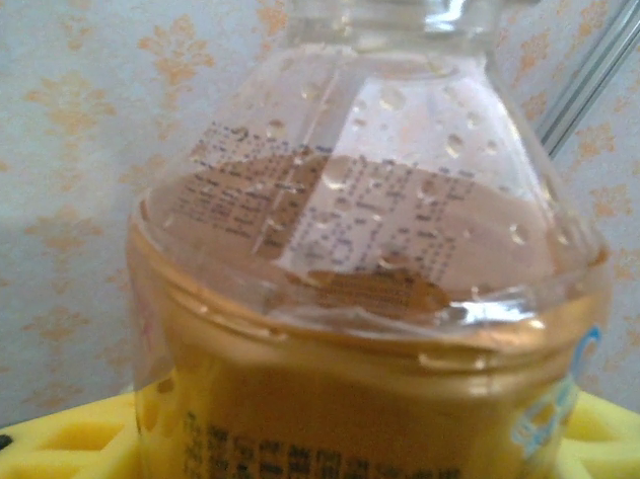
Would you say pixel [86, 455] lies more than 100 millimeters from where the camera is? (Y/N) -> N.
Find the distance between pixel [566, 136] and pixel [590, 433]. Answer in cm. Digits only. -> 66.5
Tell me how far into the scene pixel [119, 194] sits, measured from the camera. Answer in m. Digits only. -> 0.371
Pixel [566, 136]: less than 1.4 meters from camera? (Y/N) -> Y.
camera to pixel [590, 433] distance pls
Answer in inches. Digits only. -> 2.5
